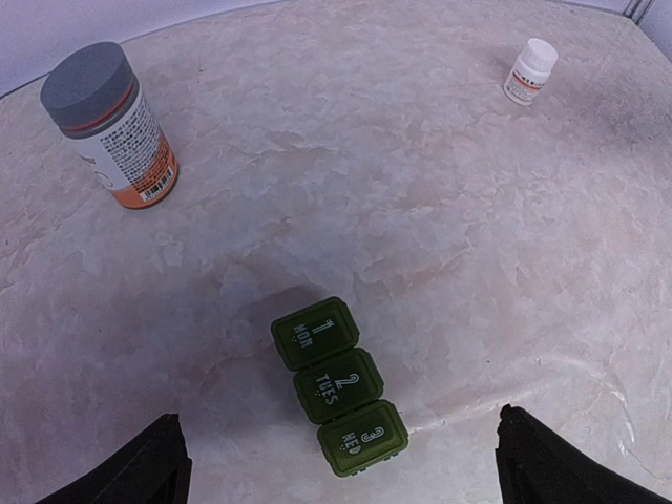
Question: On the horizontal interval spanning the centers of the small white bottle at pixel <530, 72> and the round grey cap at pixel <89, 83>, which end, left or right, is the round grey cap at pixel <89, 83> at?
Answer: Left

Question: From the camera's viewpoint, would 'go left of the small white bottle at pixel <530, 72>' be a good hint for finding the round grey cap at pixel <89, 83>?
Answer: Yes

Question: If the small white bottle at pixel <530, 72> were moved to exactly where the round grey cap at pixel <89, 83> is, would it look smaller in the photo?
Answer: No

